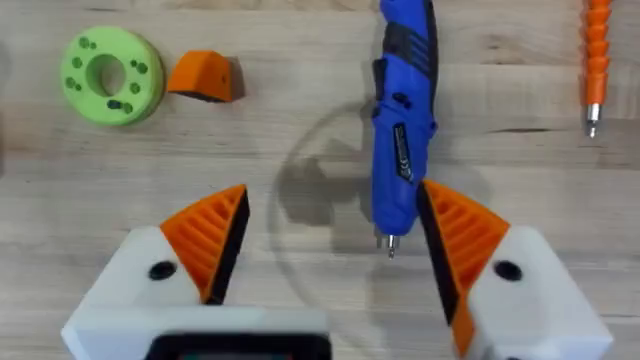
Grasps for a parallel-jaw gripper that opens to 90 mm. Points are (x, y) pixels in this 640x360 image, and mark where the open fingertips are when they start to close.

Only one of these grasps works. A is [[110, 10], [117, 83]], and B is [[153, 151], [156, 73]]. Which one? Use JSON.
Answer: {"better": "A", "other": "finger_hits_object"}

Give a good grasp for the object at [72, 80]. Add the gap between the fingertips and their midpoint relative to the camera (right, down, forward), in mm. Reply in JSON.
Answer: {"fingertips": [[118, 76], [129, 20]], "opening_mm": 53, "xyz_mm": [-189, -119, 345]}

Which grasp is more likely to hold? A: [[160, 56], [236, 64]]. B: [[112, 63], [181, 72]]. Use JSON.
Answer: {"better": "A", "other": "finger_hits_object"}

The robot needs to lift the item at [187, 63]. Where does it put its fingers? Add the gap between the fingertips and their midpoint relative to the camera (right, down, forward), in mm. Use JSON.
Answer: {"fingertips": [[186, 34], [208, 116]], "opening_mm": 65, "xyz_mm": [-100, -78, 288]}

